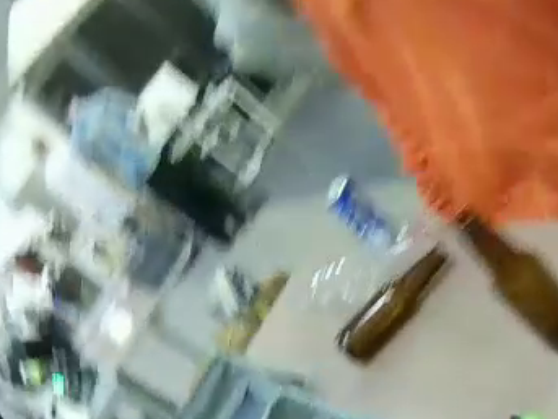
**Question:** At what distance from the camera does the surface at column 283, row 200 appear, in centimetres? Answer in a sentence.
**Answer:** The z-distance from the camera to the surface at column 283, row 200 is 451.0 centimetres.

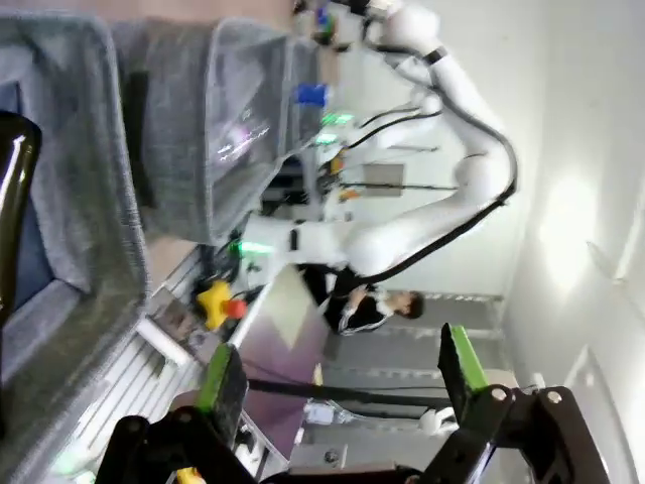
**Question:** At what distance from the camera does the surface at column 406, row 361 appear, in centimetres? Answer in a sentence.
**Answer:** The z-distance from the camera to the surface at column 406, row 361 is 333.8 centimetres.

